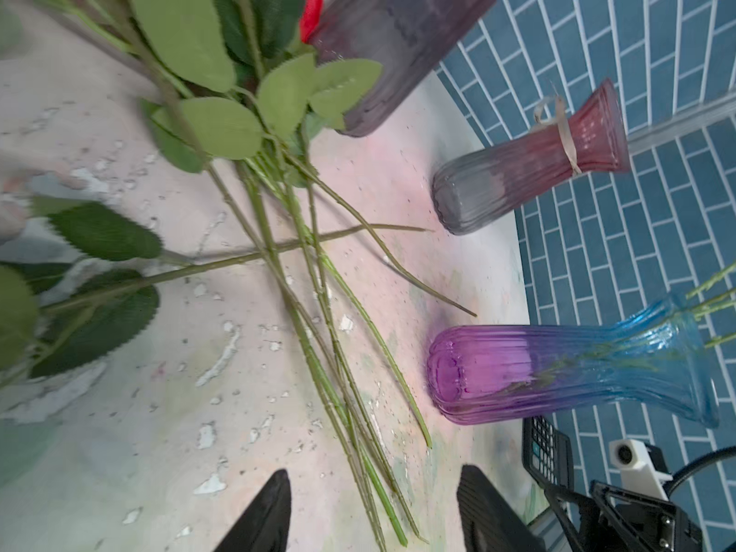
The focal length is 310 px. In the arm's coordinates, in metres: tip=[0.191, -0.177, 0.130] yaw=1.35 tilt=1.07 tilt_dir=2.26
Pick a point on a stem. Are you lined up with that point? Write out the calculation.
Stem: pixel (292, 159)
Going straight down, the gripper lands at: (202, 447)
Error right in the image ≈ 0.019 m
Error up in the image ≈ 0.172 m
Image right, in the arm's axes = (cos(yaw), sin(yaw)) = (cos(1.35), sin(1.35)) = (0.219, 0.976)
Image up, in the arm's axes = (-sin(yaw), cos(yaw)) = (-0.976, 0.219)
Move = error right · image right + error up · image up = 0.019 · (0.219, 0.976) + 0.172 · (-0.976, 0.219) = (-0.164, 0.056) m
New position = tip + move = (0.191, -0.177) + (-0.164, 0.056) = (0.027, -0.121) m
Distance to move = √((-0.164)² + 0.056²) = 0.173 m
Lined up (within 0.02 m)? 0.173 ≥ 0.02, so no
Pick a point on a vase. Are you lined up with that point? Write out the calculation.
Vase: pixel (498, 177)
Going straight down, the gripper lands at: (202, 447)
Error right in the image ≈ 0.281 m
Error up in the image ≈ 0.280 m
Image right, in the arm's axes = (cos(yaw), sin(yaw)) = (cos(1.35), sin(1.35)) = (0.219, 0.976)
Image up, in the arm's axes = (-sin(yaw), cos(yaw)) = (-0.976, 0.219)
Move = error right · image right + error up · image up = 0.281 · (0.219, 0.976) + 0.280 · (-0.976, 0.219) = (-0.212, 0.336) m
New position = tip + move = (0.191, -0.177) + (-0.212, 0.336) = (-0.021, 0.159) m
Distance to move = √((-0.212)² + 0.336²) = 0.397 m
Lined up (within 0.02 m)? 0.397 ≥ 0.02, so no
